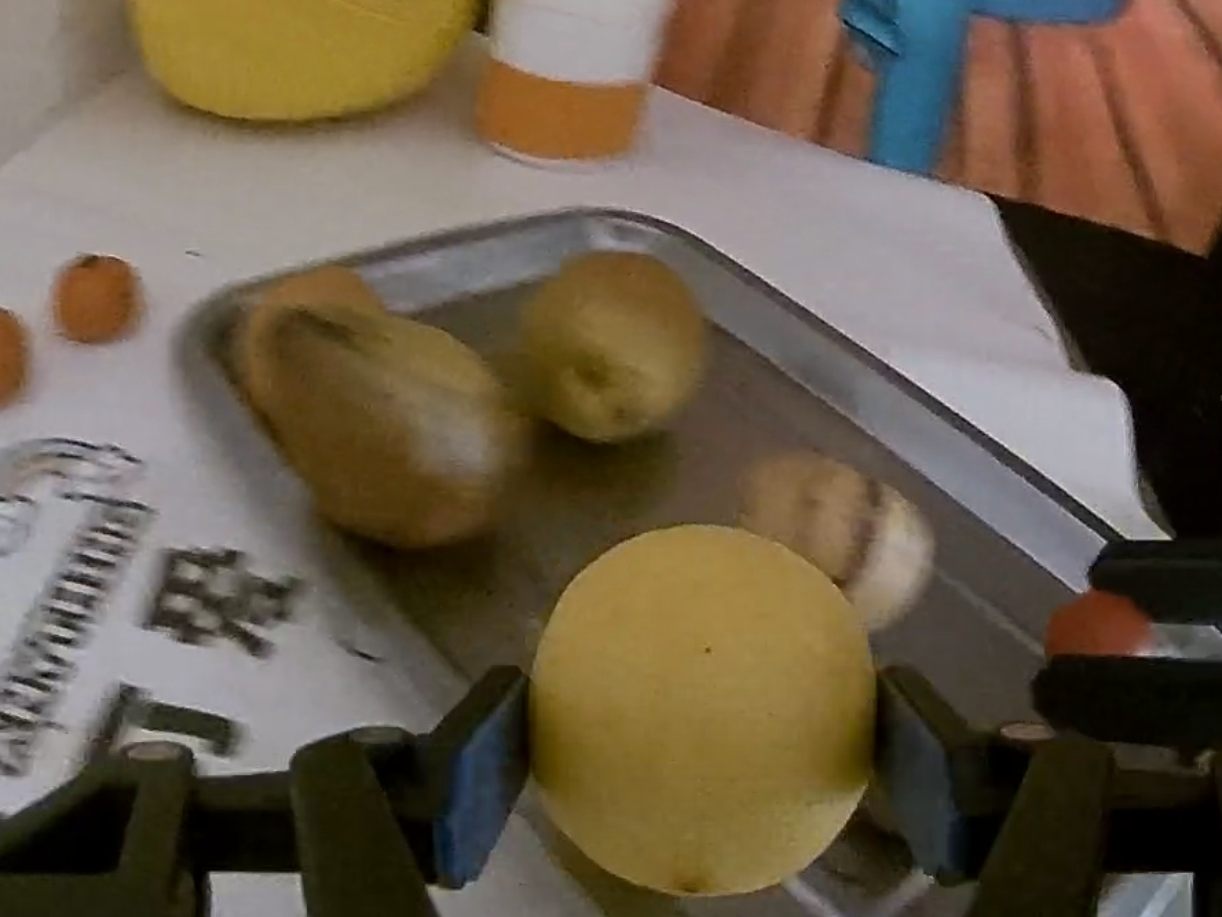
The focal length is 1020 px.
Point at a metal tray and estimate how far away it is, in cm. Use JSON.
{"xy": [787, 377], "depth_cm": 35.0}
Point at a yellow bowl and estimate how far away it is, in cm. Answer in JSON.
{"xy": [306, 36], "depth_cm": 37.8}
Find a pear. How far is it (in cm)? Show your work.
Position in the image: (611, 347)
Edge pixels: (613, 252), (613, 442)
Span in the image = 442 - 252 = 190 px
Physical span ≈ 5.4 cm
Depth = focal length * physical span / span in the image = 1020 * 5.4 / 190 = 29.0 cm
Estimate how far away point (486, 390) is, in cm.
23.0
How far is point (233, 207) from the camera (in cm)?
36.8
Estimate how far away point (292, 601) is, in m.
0.225
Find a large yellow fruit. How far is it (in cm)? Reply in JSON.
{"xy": [703, 676], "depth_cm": 13.4}
